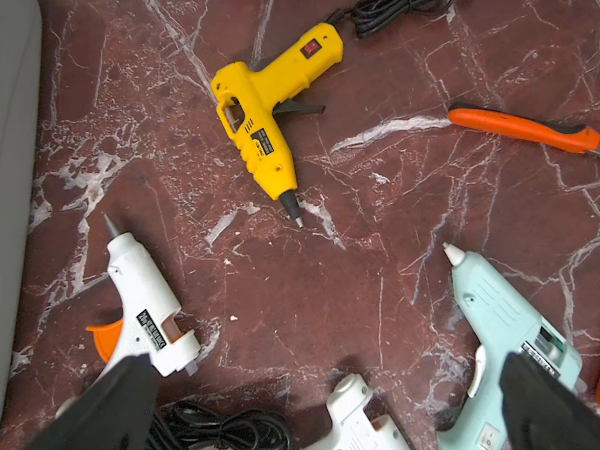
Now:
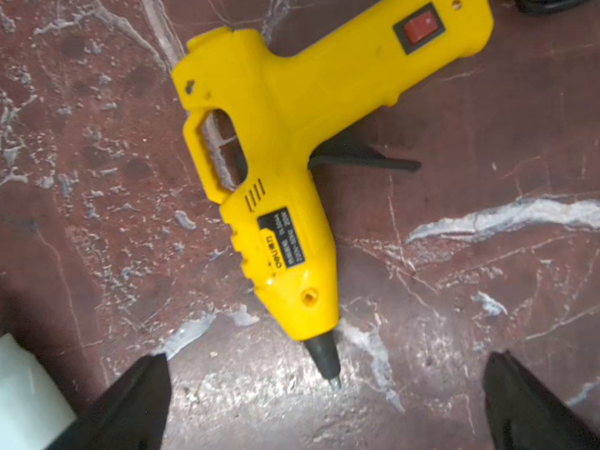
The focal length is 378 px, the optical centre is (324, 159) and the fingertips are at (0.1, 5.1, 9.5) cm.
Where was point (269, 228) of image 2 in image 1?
[256, 138]
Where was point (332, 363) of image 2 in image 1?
[298, 214]
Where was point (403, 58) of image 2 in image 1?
[306, 61]
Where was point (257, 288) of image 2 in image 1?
[253, 174]
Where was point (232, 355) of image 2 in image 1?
[247, 232]
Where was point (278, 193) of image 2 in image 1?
[259, 123]
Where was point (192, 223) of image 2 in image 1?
[222, 163]
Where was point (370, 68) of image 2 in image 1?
[292, 67]
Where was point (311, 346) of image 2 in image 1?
[283, 201]
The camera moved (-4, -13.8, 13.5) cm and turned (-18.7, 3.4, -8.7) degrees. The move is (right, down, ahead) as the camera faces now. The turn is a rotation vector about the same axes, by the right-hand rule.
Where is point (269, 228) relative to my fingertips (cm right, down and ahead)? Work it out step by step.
Match in image 1: (256, 138)
Lens distortion: small
With the camera's turn undone = (256, 138) rotated by (18.7, -3.4, 8.7) degrees = (240, -7)
Shift in y = -7 - 228 = -235 px
Pixels from centre = -7 - 159 = -166 px
Depth = (focal length * move down - pixels from centre * move ahead) / shift = (378 * (-13.8) - (-166) * 13.5) / (-235) = (-5216.4 - (-2241)) / (-235) = -2975.4 / (-235) = 12.7 cm
Right of the camera = (x - centre x) * depth / focal length = (269 - 324) * 12.7 / 378 = -1.8 cm
Down from the camera = (y - centre y) * depth / focal length = (228 - 159) * 12.7 / 378 = 2.3 cm
From the fingertips = (right, down, depth) - fingertips = (-1.8, 2.3, 12.7) - (0.1, 5.1, 9.5) = (-1.9, -2.8, 3.2) cm
Between the fingers? no
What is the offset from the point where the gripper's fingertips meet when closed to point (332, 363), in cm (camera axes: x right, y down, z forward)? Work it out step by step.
Match in image 1: (298, 214)
Lens distortion: small
With the camera's turn undone = (298, 214) rotated by (18.7, -3.4, 8.7) degrees = (276, 83)
Shift in y = 83 - 363 = -280 px
Pixels from centre = 83 - 159 = -76 px
Depth = (focal length * move down - pixels from centre * move ahead) / shift = (378 * (-13.8) - (-76) * 13.5) / (-280) = (-5216.4 - (-1026)) / (-280) = -4190.4 / (-280) = 15.0 cm
Right of the camera ~ 0.3 cm
Down from the camera ~ 7.6 cm
From the fingertips = (right, down, depth) - fingertips = (0.3, 7.6, 15.0) - (0.1, 5.1, 9.5) = (0.2, 2.5, 5.5) cm
Between the fingers? no
